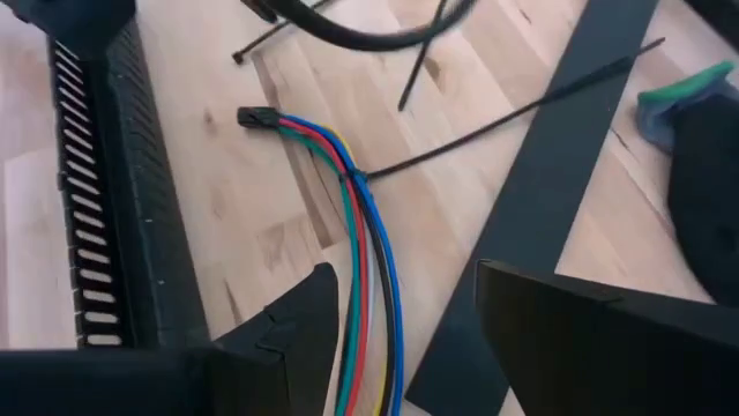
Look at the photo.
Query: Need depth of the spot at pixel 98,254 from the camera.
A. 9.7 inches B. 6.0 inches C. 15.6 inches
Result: A
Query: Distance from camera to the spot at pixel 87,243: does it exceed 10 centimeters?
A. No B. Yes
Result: B
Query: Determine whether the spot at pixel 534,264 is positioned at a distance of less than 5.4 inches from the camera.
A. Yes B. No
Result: B
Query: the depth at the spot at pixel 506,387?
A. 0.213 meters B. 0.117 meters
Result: A
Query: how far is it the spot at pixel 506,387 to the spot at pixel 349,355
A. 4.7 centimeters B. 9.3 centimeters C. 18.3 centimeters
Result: B
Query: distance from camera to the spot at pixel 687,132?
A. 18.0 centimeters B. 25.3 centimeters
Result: B
